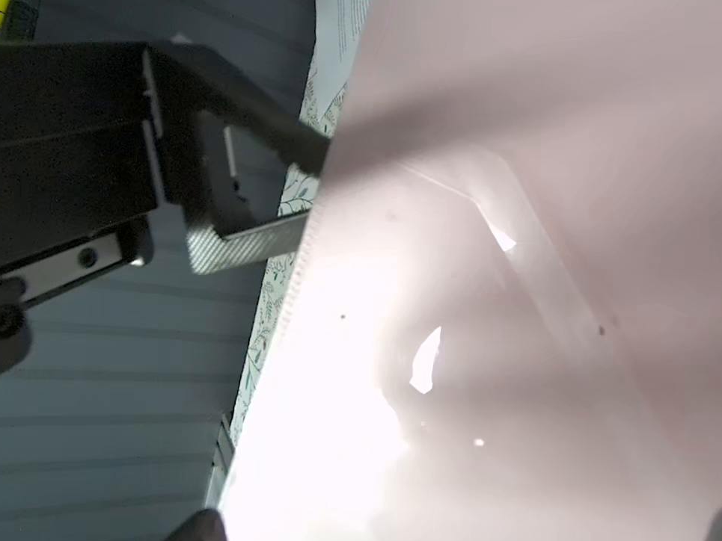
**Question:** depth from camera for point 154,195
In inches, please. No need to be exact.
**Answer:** 7 inches.

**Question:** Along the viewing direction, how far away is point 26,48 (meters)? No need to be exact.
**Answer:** 0.14 meters.

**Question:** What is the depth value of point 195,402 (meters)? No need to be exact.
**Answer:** 0.79 meters.

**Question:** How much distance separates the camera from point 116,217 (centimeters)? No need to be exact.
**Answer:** 17 centimeters.

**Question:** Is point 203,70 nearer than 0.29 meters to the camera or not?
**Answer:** Yes.

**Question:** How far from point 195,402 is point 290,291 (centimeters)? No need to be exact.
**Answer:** 69 centimeters.

